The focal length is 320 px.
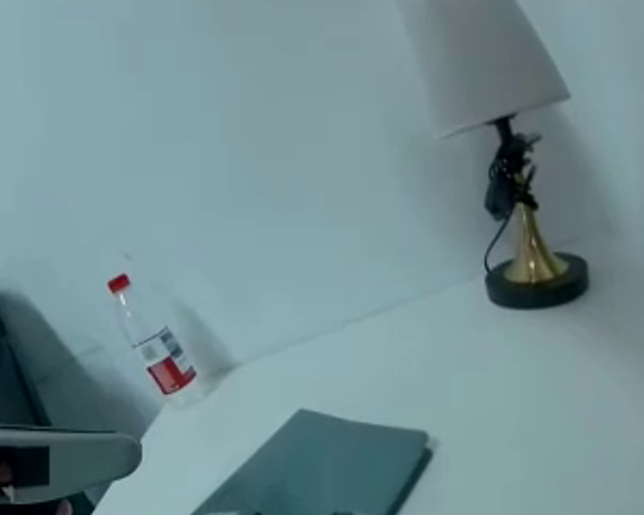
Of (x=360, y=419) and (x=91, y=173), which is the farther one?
(x=91, y=173)

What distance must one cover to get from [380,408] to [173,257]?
40.5 cm

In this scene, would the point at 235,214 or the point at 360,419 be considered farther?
the point at 235,214

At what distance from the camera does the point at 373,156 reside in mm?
481

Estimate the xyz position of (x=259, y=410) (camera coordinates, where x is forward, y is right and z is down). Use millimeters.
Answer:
(363, -77, 186)

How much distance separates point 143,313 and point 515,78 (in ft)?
1.75

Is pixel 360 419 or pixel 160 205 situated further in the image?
pixel 160 205

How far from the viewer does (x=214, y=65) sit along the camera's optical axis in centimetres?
46.3

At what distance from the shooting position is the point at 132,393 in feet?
1.80

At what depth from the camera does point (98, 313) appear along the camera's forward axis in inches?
20.75

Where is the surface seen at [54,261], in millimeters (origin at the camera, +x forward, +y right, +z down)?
(514, -501, -20)

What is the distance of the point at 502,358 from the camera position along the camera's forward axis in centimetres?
28.9

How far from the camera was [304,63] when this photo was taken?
0.46 metres

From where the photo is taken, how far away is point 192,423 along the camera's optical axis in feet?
1.30

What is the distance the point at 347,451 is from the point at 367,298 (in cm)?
29.6

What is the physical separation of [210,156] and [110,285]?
24.2cm

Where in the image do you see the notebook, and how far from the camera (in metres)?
(324, 466), 0.227 metres

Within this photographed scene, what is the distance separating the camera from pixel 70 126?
18.66 inches
